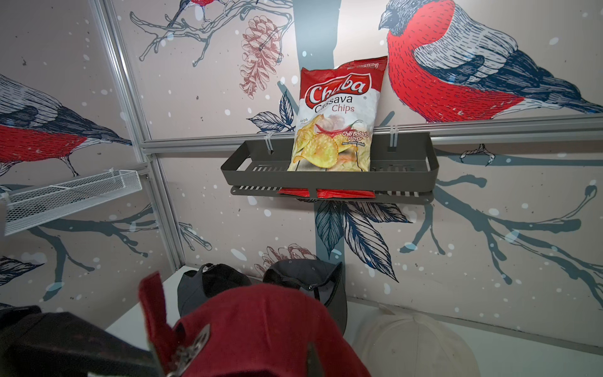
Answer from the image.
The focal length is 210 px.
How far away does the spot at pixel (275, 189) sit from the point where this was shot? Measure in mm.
433 millimeters.
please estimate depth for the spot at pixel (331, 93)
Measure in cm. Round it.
44 centimeters.
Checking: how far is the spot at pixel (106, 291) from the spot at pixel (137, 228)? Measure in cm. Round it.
18 centimeters.
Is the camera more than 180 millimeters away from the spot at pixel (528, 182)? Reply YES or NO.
YES.
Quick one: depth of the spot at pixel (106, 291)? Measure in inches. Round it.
25 inches.
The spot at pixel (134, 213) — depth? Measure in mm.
687 millimeters.
